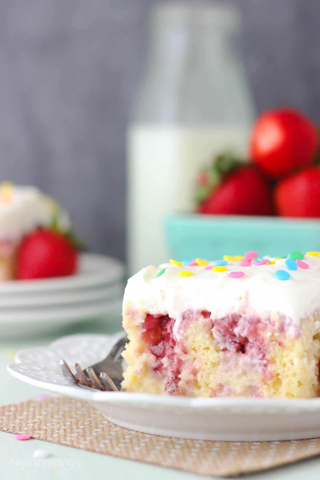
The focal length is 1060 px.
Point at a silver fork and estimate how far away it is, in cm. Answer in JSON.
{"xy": [100, 370], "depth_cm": 59.3}
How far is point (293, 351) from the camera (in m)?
0.53
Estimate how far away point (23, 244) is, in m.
0.88
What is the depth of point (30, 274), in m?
0.85
